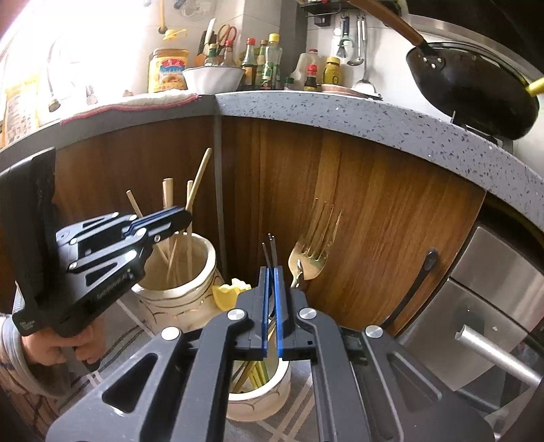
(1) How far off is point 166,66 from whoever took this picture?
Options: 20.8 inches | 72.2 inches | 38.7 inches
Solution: 20.8 inches
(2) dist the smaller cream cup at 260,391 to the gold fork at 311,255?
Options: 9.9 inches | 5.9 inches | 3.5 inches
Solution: 9.9 inches
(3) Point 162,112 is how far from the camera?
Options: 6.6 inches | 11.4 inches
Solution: 11.4 inches
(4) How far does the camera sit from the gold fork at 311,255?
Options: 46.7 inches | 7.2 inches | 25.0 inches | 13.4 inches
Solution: 13.4 inches
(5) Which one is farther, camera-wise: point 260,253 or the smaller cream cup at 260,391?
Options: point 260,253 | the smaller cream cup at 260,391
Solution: point 260,253
